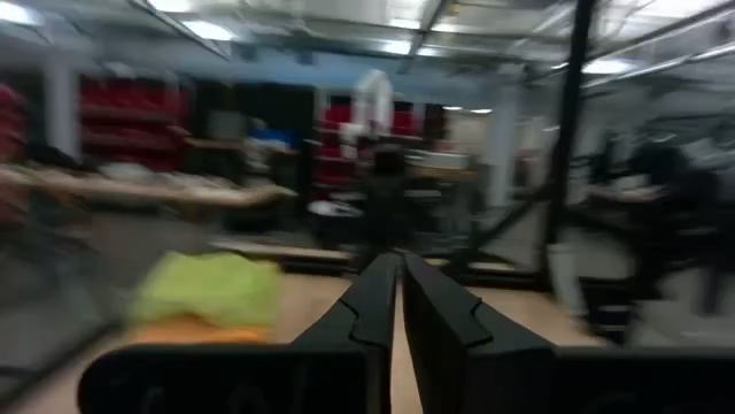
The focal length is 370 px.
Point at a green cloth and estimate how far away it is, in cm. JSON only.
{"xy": [218, 286], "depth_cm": 46.8}
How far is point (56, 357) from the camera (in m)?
0.42
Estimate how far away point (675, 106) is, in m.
3.78
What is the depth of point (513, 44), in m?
4.20
